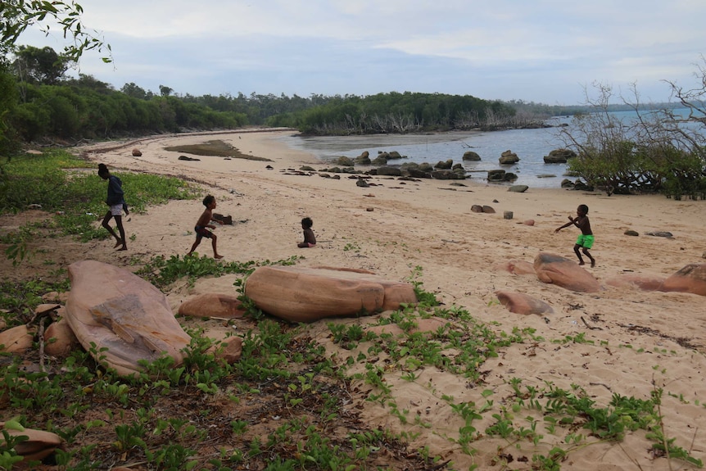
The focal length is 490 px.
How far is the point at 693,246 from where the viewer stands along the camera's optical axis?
12.0m

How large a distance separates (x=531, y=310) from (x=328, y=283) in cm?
282

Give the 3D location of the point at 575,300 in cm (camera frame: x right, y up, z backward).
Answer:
(333, -97, -729)

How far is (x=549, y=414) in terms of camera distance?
163 inches

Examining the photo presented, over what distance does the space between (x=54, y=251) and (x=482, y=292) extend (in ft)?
25.9

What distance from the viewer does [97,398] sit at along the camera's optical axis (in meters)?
4.11

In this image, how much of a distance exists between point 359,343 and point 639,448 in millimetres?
2905

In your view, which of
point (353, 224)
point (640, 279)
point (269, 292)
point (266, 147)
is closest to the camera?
point (269, 292)

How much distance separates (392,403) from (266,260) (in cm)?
514

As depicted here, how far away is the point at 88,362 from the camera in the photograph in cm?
472

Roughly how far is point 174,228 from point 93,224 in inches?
72.5

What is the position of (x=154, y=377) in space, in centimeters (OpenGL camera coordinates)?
(-185, -132, -452)

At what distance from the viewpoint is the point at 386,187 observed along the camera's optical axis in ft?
78.4

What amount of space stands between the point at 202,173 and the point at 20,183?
41.5ft

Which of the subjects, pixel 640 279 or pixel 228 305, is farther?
pixel 640 279

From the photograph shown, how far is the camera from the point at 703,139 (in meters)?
19.1

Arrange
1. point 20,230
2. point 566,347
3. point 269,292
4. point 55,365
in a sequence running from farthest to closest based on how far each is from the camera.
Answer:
point 20,230 → point 269,292 → point 566,347 → point 55,365

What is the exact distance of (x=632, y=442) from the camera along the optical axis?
146 inches

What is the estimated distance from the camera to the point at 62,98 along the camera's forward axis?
40.7 meters

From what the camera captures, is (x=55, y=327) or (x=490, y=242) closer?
(x=55, y=327)

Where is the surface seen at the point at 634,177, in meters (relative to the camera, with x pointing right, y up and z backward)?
(12.82, 2.65, -22.16)

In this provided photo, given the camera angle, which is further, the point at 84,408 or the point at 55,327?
the point at 55,327

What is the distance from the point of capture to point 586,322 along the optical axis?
632 cm
